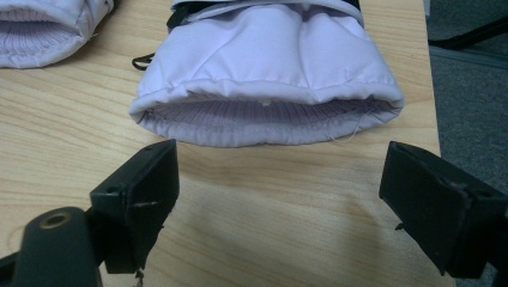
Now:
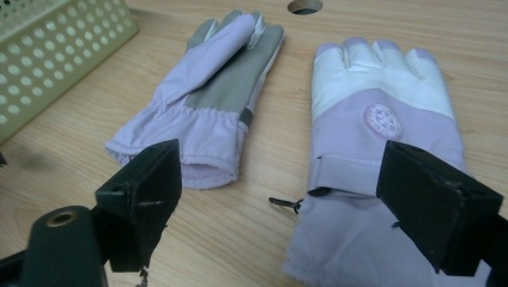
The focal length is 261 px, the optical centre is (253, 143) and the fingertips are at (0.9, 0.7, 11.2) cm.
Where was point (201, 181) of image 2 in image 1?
[42, 54]
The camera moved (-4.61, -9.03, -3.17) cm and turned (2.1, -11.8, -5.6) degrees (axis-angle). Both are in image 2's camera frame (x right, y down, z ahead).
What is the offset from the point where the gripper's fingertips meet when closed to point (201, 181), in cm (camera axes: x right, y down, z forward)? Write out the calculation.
Match in image 1: (42, 54)
Lens distortion: small
Corrected for the turn = (42, 54) rotated by (-2.1, 11.8, 5.6) degrees = (128, 60)
Disparity in y = 60 − 181 = -121 px
Pixels from centre = 60 − 143 = -83 px
Depth = (focal length × move down − pixels from centre × move ahead) / disparity = (261 × (-9.03) − (-83) × (-3.17)) / (-121) = (-2356.83 − 263.11) / (-121) = -2619.94 / (-121) = 21.7 cm
Right of the camera = (x − centre x) × depth / focal length = (201 − 253) × 21.7 / 261 = -4.3 cm
Down from the camera = (y − centre y) × depth / focal length = (181 − 143) × 21.7 / 261 = 3.2 cm
Offset = (right, down, depth) − fingertips = (-4.3, 3.2, 21.7) − (0.9, 0.7, 11.2) = (-5.2, 2.5, 10.5) cm
If I closed now, would that point be between the fingertips? no
